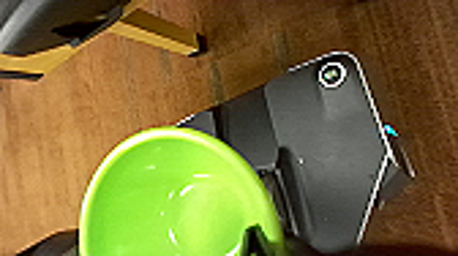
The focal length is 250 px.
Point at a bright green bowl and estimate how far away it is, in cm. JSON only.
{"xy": [178, 197], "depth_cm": 17.0}
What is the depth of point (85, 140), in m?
1.779
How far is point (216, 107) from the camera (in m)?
0.802
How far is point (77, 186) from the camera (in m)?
1.878
